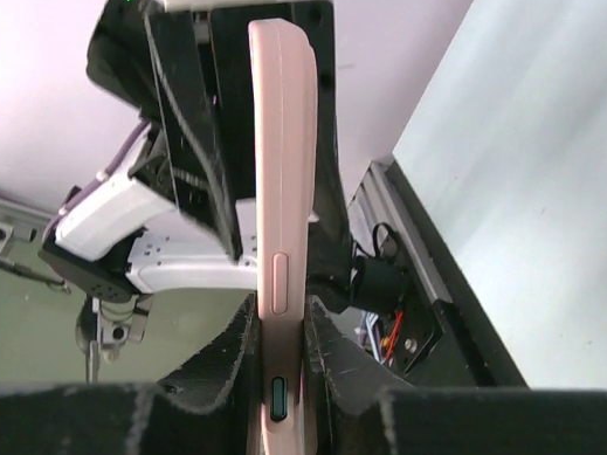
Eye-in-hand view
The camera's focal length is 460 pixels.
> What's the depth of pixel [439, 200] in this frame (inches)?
21.5 inches
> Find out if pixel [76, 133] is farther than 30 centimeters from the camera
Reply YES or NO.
YES
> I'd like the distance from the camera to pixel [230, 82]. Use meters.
0.239 meters
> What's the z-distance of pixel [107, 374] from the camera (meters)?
0.992 meters
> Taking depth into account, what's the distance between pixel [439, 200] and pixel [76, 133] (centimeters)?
57.5 centimeters
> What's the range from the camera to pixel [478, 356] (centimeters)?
40.2 centimeters
